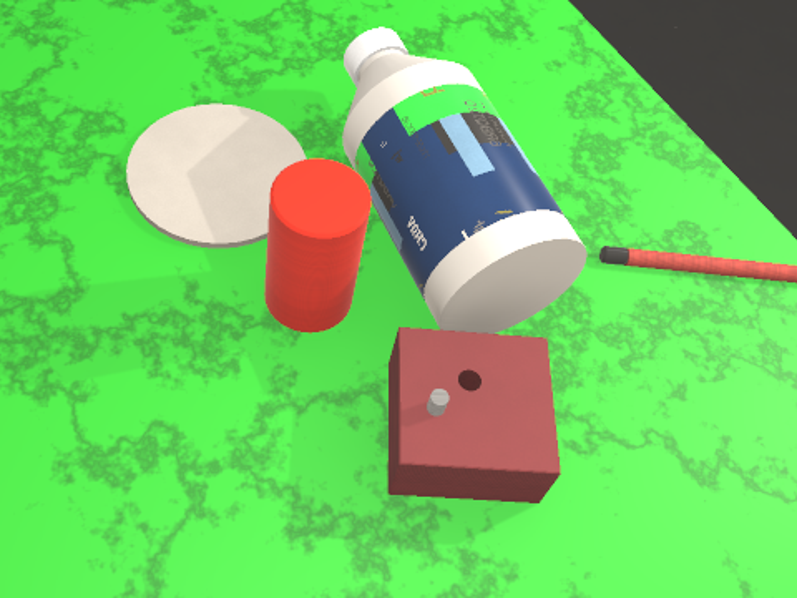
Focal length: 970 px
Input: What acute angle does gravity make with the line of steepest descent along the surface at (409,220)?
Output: 21 deg.
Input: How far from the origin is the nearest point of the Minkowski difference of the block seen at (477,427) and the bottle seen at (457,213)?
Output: 5 millimetres.
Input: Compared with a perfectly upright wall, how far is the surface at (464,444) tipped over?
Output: 90 deg.
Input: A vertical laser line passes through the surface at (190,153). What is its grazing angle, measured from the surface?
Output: 90 deg.
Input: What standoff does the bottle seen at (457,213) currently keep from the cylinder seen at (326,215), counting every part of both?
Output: 17 millimetres.
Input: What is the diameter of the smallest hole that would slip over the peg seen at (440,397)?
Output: 7 millimetres.
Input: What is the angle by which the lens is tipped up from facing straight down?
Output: 34 deg.
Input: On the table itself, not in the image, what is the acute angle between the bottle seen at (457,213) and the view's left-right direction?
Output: 65 deg.
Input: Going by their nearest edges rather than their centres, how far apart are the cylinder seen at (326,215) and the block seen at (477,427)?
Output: 28 millimetres.
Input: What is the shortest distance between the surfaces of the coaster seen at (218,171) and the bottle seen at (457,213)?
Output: 22 millimetres.
